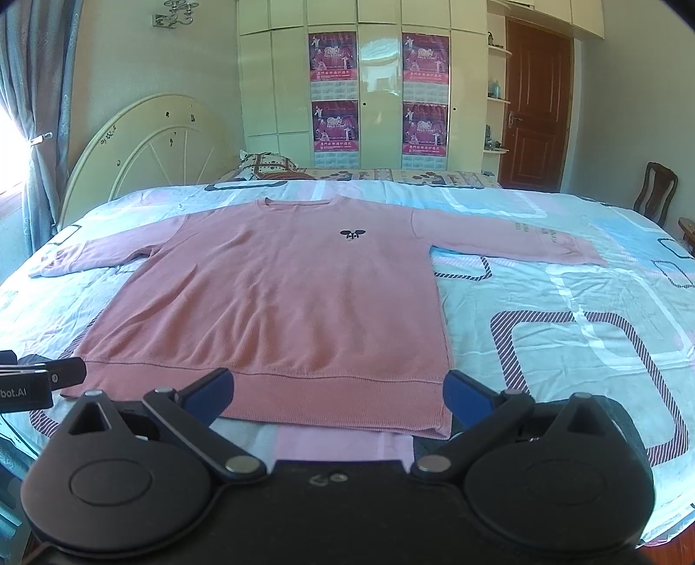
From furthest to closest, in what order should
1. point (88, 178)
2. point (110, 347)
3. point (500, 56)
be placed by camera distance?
point (500, 56) → point (88, 178) → point (110, 347)

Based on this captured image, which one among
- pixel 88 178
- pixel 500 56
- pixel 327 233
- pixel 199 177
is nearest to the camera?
pixel 327 233

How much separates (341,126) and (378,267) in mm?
2388

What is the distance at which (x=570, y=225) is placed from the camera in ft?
1.949

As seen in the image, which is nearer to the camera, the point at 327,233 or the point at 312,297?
the point at 312,297

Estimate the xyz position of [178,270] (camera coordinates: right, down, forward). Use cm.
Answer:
(-26.3, -4.4, 47.5)

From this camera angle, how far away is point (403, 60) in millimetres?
2045

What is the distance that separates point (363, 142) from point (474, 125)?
979 millimetres

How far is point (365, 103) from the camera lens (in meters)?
2.296

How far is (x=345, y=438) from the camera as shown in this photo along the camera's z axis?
0.248 meters

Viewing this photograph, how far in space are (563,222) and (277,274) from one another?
2.108 feet

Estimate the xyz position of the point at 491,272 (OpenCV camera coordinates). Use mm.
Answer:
(222, -38, 446)

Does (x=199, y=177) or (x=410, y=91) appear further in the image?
(x=410, y=91)

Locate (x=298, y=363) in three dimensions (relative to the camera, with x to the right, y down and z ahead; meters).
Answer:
(-0.042, 0.065, 0.312)

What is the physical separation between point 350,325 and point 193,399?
0.269 meters

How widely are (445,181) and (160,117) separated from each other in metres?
1.697

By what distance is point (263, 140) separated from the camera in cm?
250.4

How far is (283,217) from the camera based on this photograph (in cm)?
63.3

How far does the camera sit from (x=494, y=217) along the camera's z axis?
62.7 centimetres

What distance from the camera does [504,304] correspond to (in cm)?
38.3

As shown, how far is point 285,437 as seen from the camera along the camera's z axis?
249mm

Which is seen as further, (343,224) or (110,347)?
(343,224)

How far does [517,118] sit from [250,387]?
3508 mm
